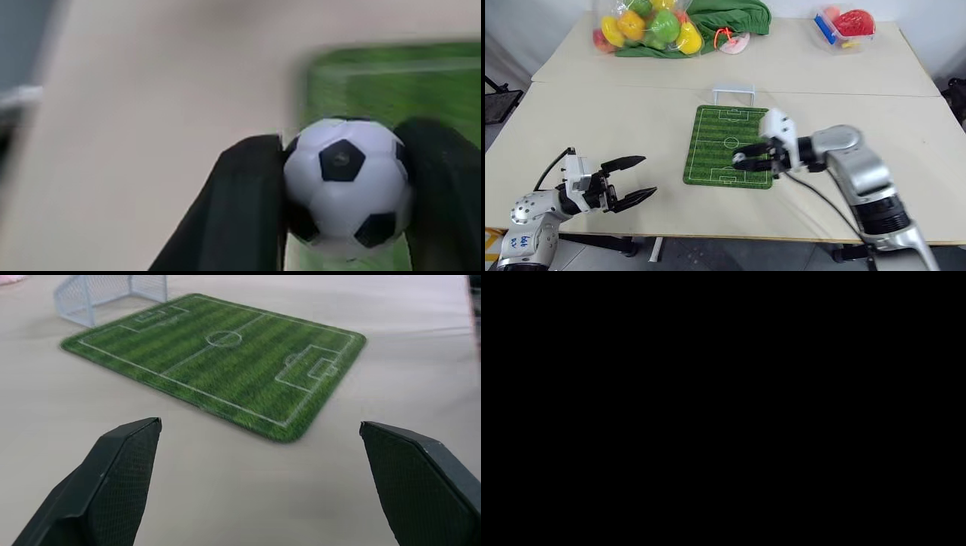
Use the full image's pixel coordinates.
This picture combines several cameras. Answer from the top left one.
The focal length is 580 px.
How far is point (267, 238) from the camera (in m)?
0.067
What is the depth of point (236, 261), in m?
0.063
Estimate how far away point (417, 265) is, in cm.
8.3
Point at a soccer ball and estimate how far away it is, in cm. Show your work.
Position in the image: (350, 189)
Edge pixels: (340, 118), (357, 258)
Size in the image = sqrt((357 - 340)^2 + (258 - 118)^2) = 141 px
Physical size: about 2.1 cm
Distance = focal length * physical size / size in the image = 580 * 2.1 / 141 = 8.6 cm
